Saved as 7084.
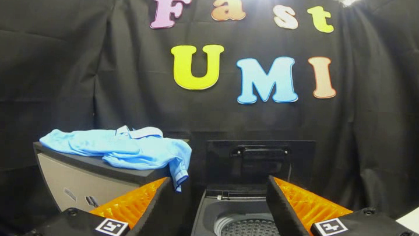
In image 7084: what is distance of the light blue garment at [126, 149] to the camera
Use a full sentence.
Looking through the camera, the light blue garment at [126, 149] is about 0.359 meters away.

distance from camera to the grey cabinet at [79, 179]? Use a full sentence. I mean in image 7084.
Relative to the camera, the grey cabinet at [79, 179] sits at a depth of 0.349 meters.

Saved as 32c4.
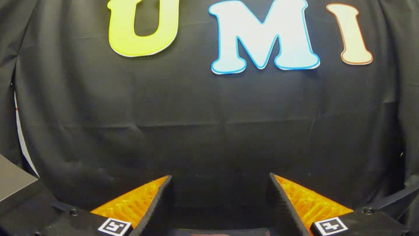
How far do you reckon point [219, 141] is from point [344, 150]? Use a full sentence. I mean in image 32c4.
The direct distance between point [219, 141] and point [344, 150] works out to 0.474 meters.

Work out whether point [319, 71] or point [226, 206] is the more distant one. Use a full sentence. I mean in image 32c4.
Out of point [319, 71] and point [226, 206], the one further from the camera is point [226, 206].

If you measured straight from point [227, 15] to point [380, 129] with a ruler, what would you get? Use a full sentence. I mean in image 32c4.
The segment joining point [227, 15] and point [380, 129] has a length of 0.777 meters.

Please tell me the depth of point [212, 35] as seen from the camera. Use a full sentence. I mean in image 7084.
By my estimate, point [212, 35] is 1.091 meters from the camera.

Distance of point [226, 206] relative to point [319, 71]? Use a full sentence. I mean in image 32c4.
The distance from point [319, 71] to point [226, 206] is 0.659 meters.

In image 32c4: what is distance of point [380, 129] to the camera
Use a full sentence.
The depth of point [380, 129] is 0.537 meters.

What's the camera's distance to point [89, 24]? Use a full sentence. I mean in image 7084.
The distance between the lens and point [89, 24] is 0.873 meters.

